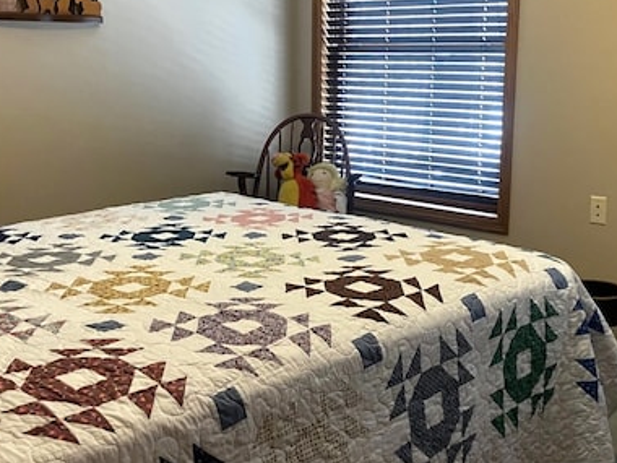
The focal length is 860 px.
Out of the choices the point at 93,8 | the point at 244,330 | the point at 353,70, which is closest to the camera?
the point at 244,330

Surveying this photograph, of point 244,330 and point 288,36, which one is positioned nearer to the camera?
point 244,330

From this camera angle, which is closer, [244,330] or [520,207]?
[244,330]

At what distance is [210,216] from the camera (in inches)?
107

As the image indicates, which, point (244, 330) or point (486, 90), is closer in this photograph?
point (244, 330)

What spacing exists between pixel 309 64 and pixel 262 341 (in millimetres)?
2984

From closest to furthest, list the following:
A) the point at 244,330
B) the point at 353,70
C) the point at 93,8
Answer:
the point at 244,330
the point at 93,8
the point at 353,70

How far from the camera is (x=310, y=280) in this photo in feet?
6.62

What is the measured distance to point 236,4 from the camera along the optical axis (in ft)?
13.3

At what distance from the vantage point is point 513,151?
3697mm

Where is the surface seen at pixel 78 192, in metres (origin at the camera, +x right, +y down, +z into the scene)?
(-0.96, -0.16, 3.58)

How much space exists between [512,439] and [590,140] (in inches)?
70.1

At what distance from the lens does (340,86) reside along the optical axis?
4.37 metres

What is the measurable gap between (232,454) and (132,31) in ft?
8.57

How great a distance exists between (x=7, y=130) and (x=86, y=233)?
1070mm

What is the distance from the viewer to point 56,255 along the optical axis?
7.23 ft

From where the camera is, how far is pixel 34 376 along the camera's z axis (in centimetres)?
145

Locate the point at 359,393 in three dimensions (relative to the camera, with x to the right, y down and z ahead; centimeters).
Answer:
(10, 31, 165)

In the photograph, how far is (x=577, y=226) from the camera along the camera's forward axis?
357 cm

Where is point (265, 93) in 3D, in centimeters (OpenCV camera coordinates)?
(-22, -70, 431)

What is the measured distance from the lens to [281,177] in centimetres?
389

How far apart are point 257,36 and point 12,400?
10.2 ft

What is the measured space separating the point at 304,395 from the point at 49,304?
61cm
